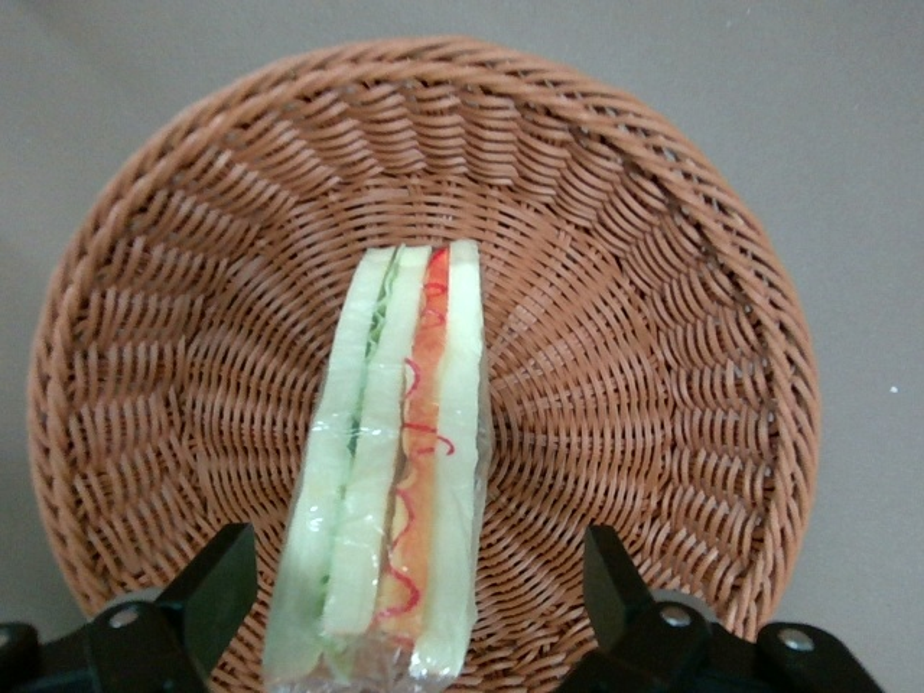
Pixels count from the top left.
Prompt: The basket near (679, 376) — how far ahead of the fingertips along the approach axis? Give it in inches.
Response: approximately 3.2 inches

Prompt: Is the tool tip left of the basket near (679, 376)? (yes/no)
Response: yes

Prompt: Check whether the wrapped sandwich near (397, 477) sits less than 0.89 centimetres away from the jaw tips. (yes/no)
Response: no

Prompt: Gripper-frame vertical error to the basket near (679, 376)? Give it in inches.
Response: 1.2 inches up

